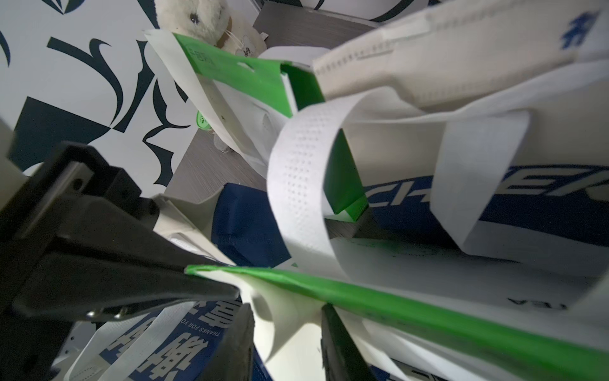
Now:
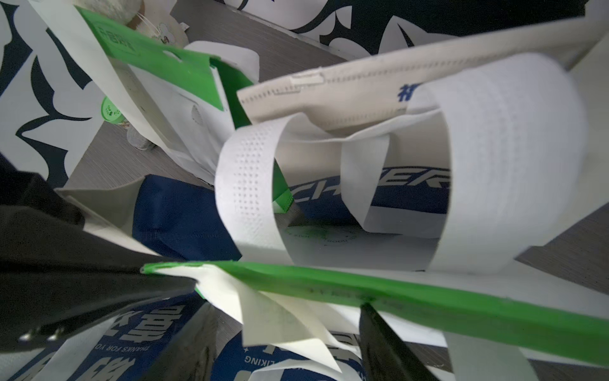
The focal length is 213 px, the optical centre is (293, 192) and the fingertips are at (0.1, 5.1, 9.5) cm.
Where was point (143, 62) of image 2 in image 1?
[222, 76]
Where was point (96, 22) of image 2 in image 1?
[187, 44]
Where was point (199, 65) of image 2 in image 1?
[270, 74]
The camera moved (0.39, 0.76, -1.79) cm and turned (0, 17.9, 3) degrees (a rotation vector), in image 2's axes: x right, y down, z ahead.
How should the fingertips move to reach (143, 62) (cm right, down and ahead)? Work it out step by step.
In image 1: (222, 76)
Lens distortion: small, but non-square pixels can throw off triangulation
Depth by eye ≈ 15.5 cm
Right of the camera ≈ -10.9 cm
Down from the camera ≈ -8.8 cm
Offset = (right, down, depth) − fingertips = (-10.9, -8.8, 15.5) − (0.1, 5.1, 9.5) = (-11.0, -13.9, 6.0) cm
Between the fingers? no
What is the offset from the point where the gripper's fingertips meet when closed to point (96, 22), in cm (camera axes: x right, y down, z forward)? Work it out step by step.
In image 1: (187, 44)
Lens distortion: small
With the camera's turn undone = (187, 44) rotated by (0, -17.9, -3) degrees = (74, 15)
Parallax in x = 74 − 96 = -22 px
Pixels from centre = 74 − 293 = -219 px
Depth = (focal length × move right − pixels from centre × move ahead) / parallax = (213 × 0.39 − (-219) × (-1.79)) / (-22) = (83.07 − 392.01) / (-22) = -308.94 / (-22) = 14.0 cm
Right of the camera ≈ -12.9 cm
Down from the camera ≈ -10.4 cm
Offset = (right, down, depth) − fingertips = (-12.9, -10.4, 14.0) − (0.1, 5.1, 9.5) = (-13.0, -15.5, 4.5) cm
Between the fingers? no
